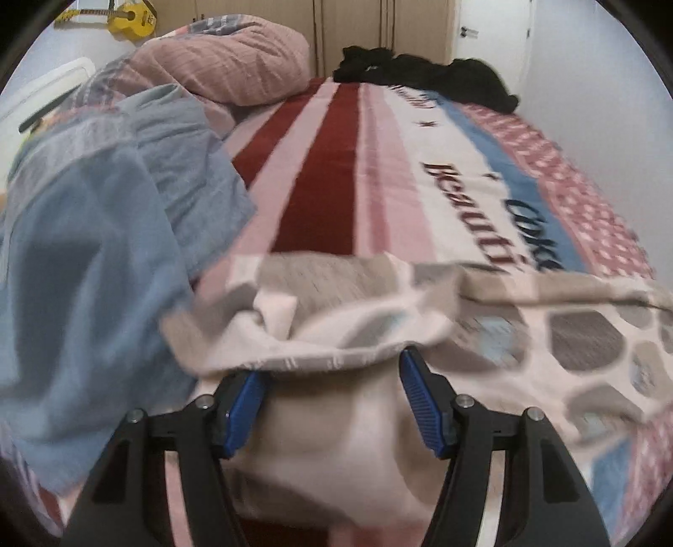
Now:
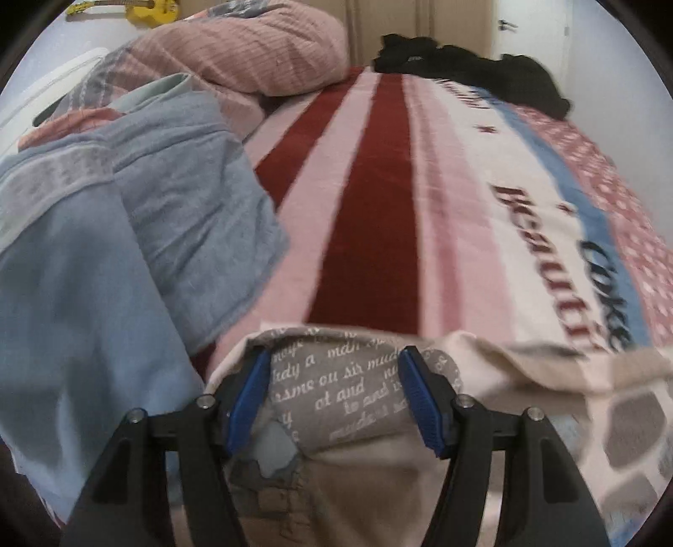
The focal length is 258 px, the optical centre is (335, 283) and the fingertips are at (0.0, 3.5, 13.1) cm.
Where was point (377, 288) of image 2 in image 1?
[322, 230]
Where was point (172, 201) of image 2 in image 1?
[169, 177]
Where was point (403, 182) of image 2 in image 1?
[347, 165]
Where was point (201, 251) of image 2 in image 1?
[189, 214]
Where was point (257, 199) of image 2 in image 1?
[232, 178]
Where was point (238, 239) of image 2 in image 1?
[218, 204]
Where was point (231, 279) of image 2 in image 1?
[212, 231]
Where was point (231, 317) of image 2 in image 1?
[211, 258]
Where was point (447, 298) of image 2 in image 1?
[376, 234]
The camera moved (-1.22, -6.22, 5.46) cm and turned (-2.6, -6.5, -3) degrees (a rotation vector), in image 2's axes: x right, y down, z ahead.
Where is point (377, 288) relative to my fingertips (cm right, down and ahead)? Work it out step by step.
Same point in image 1: (322, 230)
Lens distortion: small
With the camera's turn undone = (322, 230) rotated by (2.6, 6.5, 3) degrees = (354, 218)
Disparity in y = 218 - 288 = -70 px
Pixels from centre = 218 - 283 = -65 px
Depth = (focal length * move down - pixels from centre * move ahead) / disparity = (258 * (-6.22) - (-65) * 5.46) / (-70) = (-1604.76 - (-354.9)) / (-70) = -1249.86 / (-70) = 17.9 cm
Right of the camera = (x - centre x) * depth / focal length = (377 - 335) * 17.9 / 258 = 2.9 cm
Down from the camera = (y - centre y) * depth / focal length = (288 - 283) * 17.9 / 258 = 0.3 cm
Offset = (right, down, depth) - fingertips = (2.9, 0.3, 17.9) - (0.0, 3.5, 13.1) = (2.9, -3.2, 4.8) cm
If I closed now, would that point be between the fingertips? no
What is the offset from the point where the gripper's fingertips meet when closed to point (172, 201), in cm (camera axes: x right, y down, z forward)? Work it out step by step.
Same point in image 1: (169, 177)
Lens distortion: too large to triangulate
Depth ~ 15.9 cm
Right of the camera ~ -12.3 cm
Down from the camera ~ -6.2 cm
Offset = (right, down, depth) - fingertips = (-12.3, -6.2, 15.9) - (0.0, 3.5, 13.1) = (-12.3, -9.7, 2.8) cm
If I closed now, would that point be between the fingertips? no
